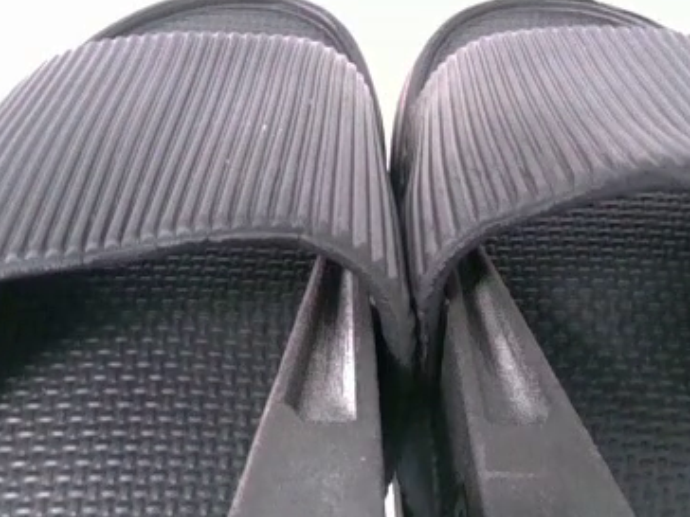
(1) Depth of the point at x=414, y=35 from the viewer, in millimeters?
Solution: 309 millimeters
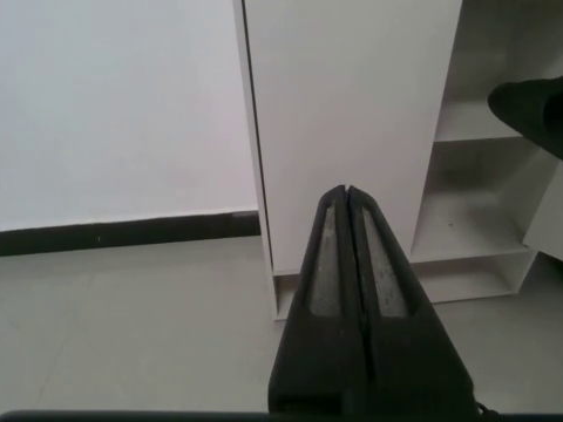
(2) Depth of the point at x=53, y=47 from the viewer, in millimeters?
Solution: 575 millimeters
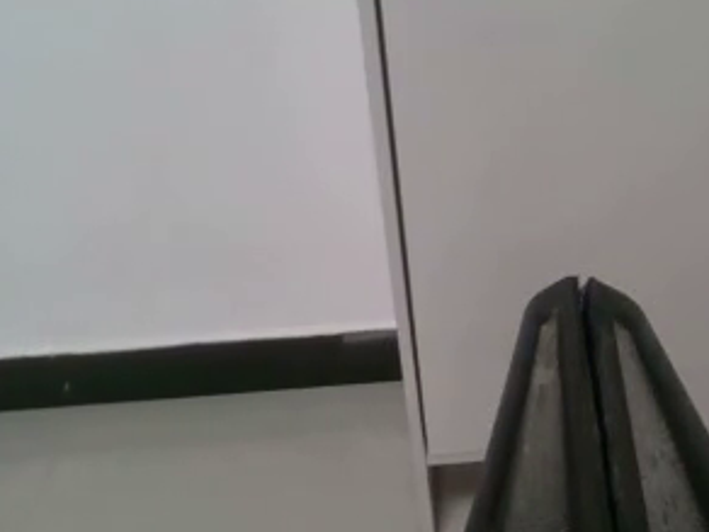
(3) Depth of the cabinet at x=593, y=137 from the viewer, in millimeters?
Solution: 408 millimeters
